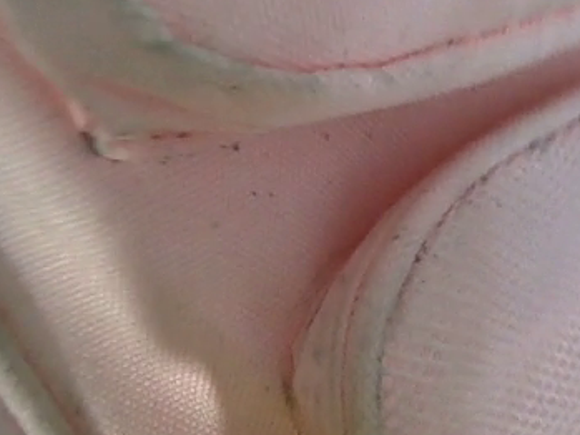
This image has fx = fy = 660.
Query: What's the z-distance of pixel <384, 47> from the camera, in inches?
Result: roughly 3.9 inches
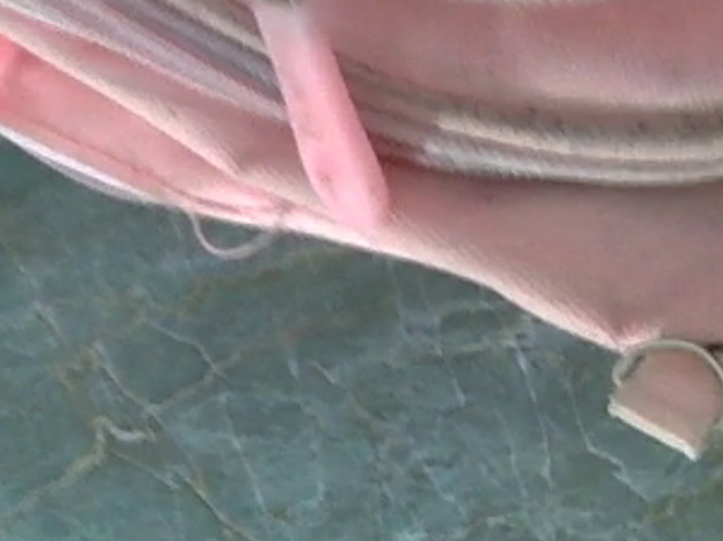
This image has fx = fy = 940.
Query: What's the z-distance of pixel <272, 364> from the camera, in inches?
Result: roughly 6.9 inches
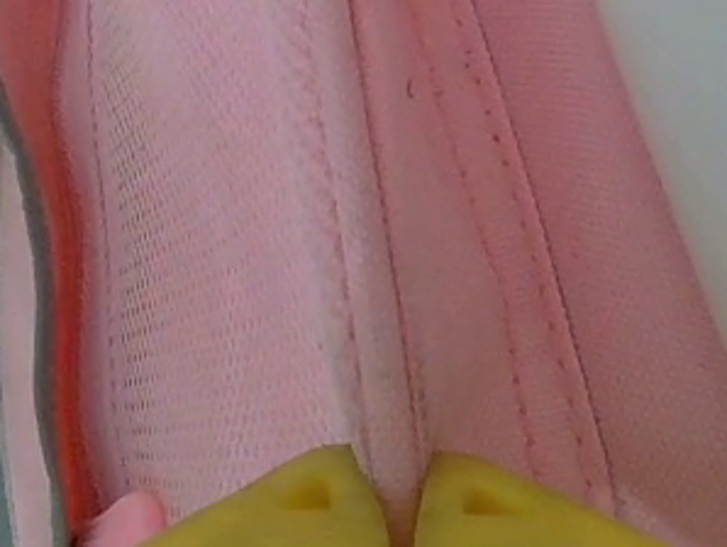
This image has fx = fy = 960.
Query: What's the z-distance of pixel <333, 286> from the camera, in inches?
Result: roughly 3.8 inches
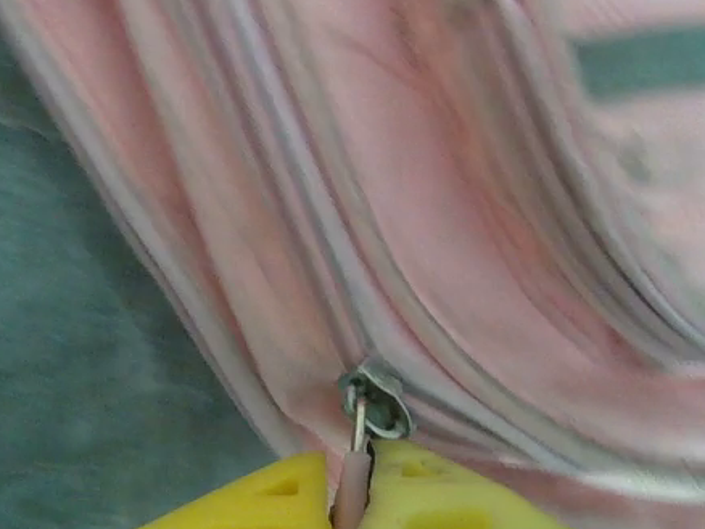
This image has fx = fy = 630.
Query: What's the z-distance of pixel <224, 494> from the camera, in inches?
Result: roughly 3.0 inches
